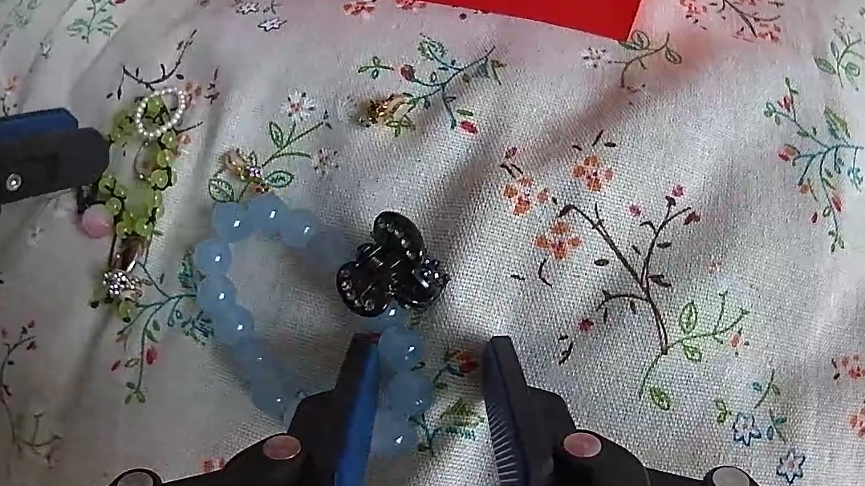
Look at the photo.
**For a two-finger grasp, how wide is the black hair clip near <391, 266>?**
2.2 centimetres

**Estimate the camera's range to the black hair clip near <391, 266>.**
11.5 centimetres

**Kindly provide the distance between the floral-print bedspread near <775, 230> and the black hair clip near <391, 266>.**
10.8 centimetres

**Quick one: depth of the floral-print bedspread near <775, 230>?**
11.8 centimetres

